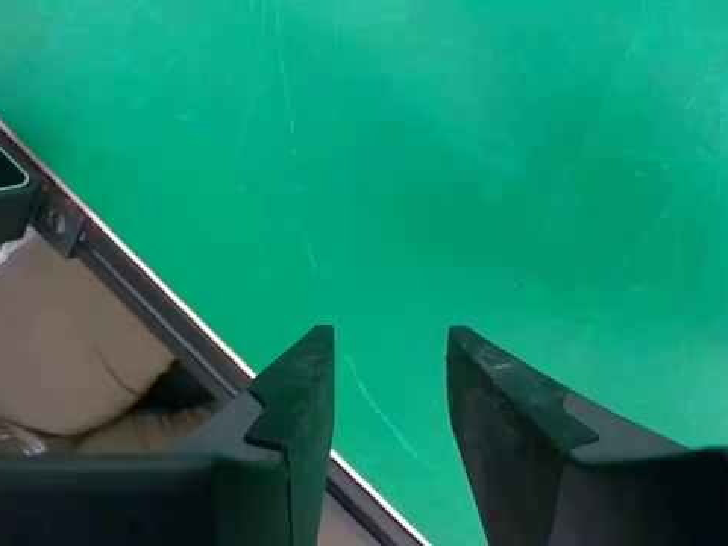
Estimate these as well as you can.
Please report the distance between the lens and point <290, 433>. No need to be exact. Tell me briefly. Its depth is about 6 cm.
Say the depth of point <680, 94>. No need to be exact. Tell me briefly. Roughly 12 cm from the viewpoint.
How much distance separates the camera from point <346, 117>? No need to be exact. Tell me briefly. That's 15 cm.
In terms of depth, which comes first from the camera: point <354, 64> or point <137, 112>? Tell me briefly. It looks like point <354, 64> is nearer.
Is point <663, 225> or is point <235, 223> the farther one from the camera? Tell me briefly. The more distant is point <235, 223>.
